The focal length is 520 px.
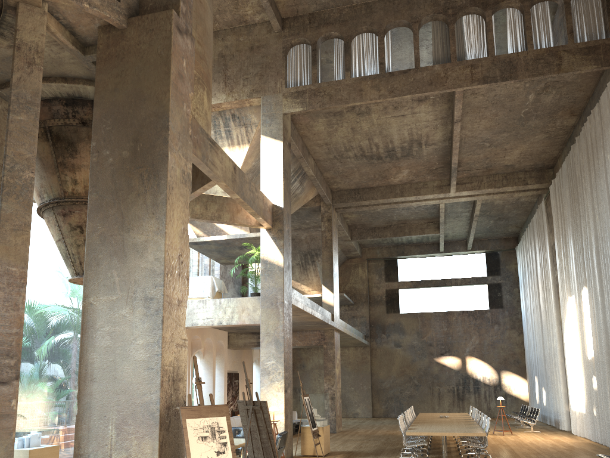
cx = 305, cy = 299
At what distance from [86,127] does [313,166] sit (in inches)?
398

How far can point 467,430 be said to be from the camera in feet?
37.0

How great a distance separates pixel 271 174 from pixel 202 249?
15.1 feet

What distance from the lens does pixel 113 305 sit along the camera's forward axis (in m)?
6.19

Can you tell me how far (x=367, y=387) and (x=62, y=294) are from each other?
38.8 m

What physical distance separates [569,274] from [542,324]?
499 cm

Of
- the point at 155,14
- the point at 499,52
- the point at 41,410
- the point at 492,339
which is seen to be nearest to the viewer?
the point at 155,14

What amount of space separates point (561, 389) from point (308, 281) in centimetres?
1294

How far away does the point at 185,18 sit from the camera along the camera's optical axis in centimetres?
697

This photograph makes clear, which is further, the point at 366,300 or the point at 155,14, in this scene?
the point at 366,300

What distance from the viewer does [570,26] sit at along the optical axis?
40.0ft

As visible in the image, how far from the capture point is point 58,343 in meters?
49.3

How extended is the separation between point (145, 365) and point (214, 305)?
310 inches

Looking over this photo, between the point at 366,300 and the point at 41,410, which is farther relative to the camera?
the point at 41,410

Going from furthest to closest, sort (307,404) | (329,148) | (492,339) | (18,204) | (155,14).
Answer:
(492,339) > (329,148) > (307,404) > (155,14) > (18,204)

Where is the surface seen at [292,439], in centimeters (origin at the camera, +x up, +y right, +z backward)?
(-345, -32, -1298)

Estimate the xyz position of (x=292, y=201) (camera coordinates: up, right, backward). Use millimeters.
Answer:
(3639, -473, -19343)

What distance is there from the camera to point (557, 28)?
1692cm

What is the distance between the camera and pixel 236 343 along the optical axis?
20.8 m

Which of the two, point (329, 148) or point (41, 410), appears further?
point (41, 410)

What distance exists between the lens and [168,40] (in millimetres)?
6585

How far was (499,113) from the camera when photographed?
49.0 ft

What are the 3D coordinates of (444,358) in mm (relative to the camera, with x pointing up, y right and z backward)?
(-3101, 7446, -27905)
